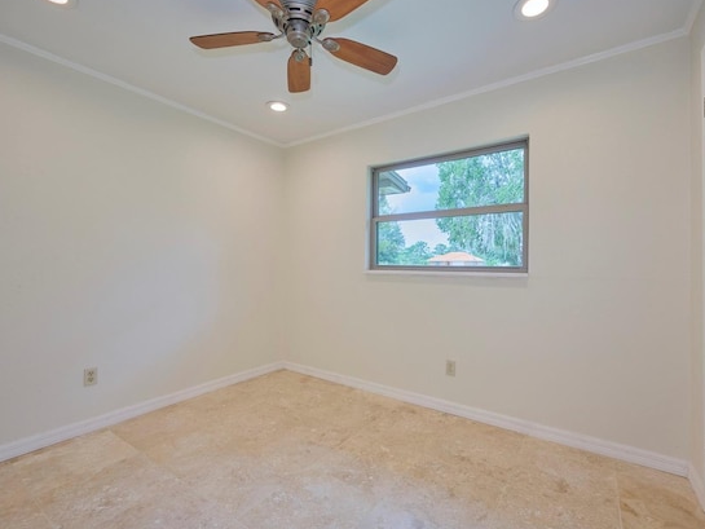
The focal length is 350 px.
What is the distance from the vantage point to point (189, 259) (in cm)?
304

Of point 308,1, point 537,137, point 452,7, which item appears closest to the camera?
point 308,1

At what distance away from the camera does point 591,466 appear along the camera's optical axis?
6.40 feet

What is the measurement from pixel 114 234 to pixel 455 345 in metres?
2.66

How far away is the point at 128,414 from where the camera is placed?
8.64 feet

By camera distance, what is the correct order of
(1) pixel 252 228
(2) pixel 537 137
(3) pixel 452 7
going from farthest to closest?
(1) pixel 252 228
(2) pixel 537 137
(3) pixel 452 7

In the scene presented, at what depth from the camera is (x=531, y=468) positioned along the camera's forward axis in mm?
1932

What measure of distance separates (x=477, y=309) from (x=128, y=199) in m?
2.73

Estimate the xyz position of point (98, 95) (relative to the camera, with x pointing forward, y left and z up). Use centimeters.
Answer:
(250, 177, 119)

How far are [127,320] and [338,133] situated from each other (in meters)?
2.40

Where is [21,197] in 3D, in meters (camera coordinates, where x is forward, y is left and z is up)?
(2.19, 2.01, 0.41)

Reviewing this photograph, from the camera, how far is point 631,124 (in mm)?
2009

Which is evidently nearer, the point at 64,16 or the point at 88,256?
the point at 64,16

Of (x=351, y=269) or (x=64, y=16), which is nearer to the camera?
(x=64, y=16)

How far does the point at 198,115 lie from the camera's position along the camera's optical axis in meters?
3.08

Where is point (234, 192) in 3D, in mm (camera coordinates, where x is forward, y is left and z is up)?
(3380, 1122, 695)

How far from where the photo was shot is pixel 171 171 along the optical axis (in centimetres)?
291

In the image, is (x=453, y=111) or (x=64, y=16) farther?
(x=453, y=111)

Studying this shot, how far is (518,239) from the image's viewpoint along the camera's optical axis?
2.48 metres

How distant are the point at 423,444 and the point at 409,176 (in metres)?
2.12

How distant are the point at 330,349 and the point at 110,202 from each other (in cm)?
218

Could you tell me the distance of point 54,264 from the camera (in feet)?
7.60

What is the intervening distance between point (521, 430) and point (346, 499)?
4.45 ft
